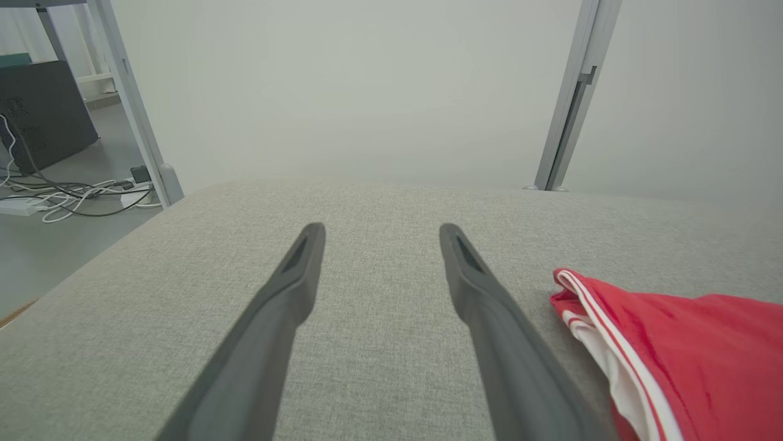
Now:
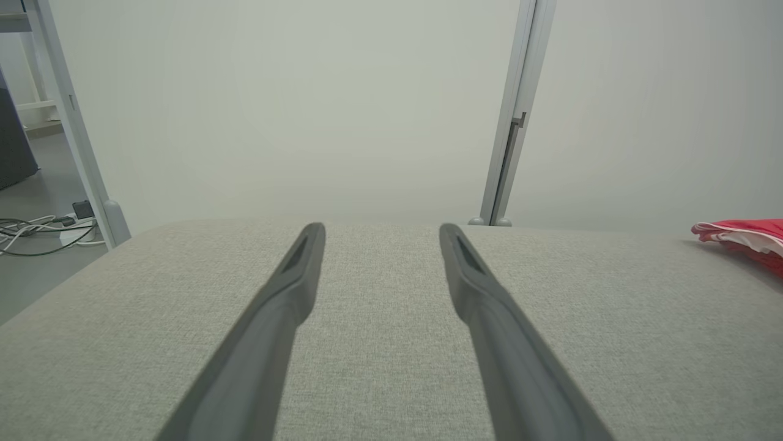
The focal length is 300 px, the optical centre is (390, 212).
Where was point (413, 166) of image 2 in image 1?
[463, 129]
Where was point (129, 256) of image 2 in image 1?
[187, 211]
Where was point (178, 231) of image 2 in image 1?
[231, 189]
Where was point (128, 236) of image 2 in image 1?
[181, 197]
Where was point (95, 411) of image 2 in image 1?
[162, 356]
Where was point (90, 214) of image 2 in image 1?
[147, 179]
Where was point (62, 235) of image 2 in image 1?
[123, 198]
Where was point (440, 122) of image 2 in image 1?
[497, 79]
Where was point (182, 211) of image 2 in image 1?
[231, 175]
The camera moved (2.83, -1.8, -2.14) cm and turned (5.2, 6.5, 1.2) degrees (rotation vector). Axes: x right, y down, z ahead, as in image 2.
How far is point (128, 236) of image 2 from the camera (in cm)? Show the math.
Same point in image 1: (181, 197)
Lens distortion: small
With the camera's turn undone = (181, 197) rotated by (-5.2, -6.5, -1.2) degrees = (126, 229)
Disparity in y = 229 − 236 = -7 px, too small to triangulate
Depth by eye ≈ 84.8 cm
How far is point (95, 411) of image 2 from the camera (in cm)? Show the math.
Same point in image 1: (162, 356)
Lens distortion: too large to triangulate
Depth by eye ≈ 19.0 cm
